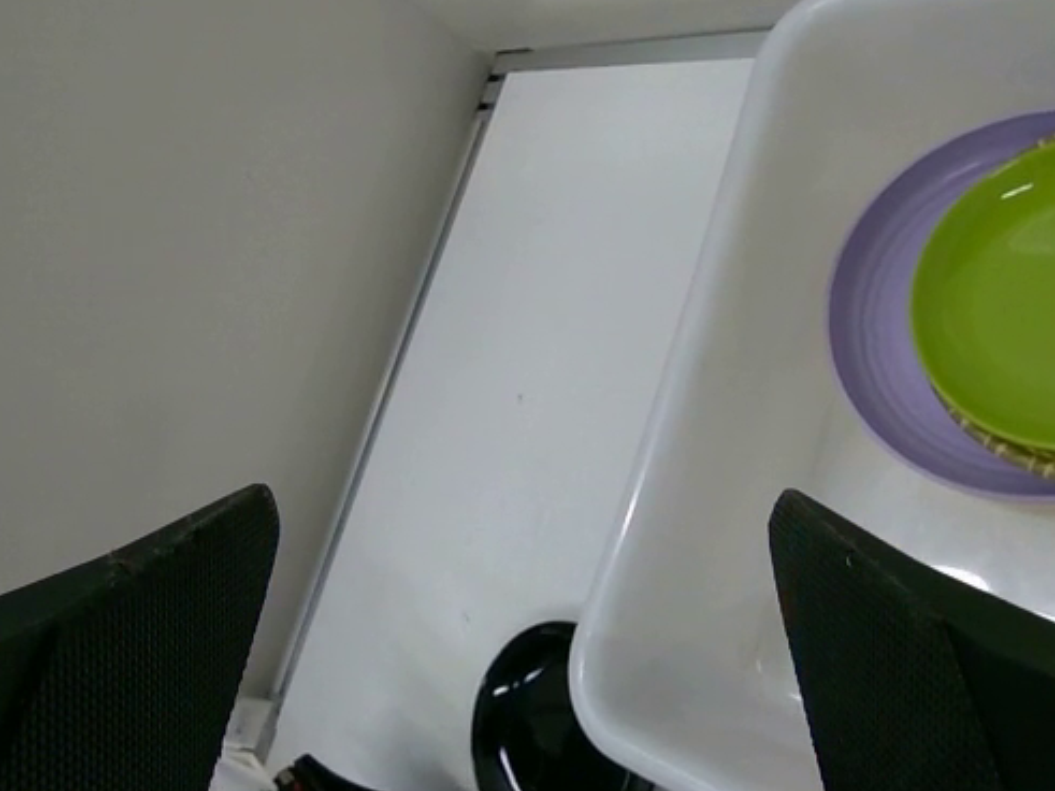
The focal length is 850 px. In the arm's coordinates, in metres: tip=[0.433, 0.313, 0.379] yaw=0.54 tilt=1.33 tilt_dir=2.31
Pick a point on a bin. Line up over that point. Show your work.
Bin: pixel (707, 360)
Spot straight below the gripper: (1016, 650)
Error right in the image ~ -0.089 m
Error up in the image ~ 0.136 m
Image right, in the arm's axes = (cos(yaw), sin(yaw)) = (cos(0.54), sin(0.54)) = (0.858, 0.514)
Image up, in the arm's axes = (-sin(yaw), cos(yaw)) = (-0.514, 0.858)
Move = error right * image right + error up * image up = -0.089 * (0.858, 0.514) + 0.136 * (-0.514, 0.858) = (-0.146, 0.071) m
Goal = tip + move = (0.433, 0.313) + (-0.146, 0.071) = (0.287, 0.384) m
Distance to move = sqrt((-0.146)**2 + 0.071**2) = 0.162 m
Lined up before moving (within 0.02 m)? 0.162 >= 0.02, so no
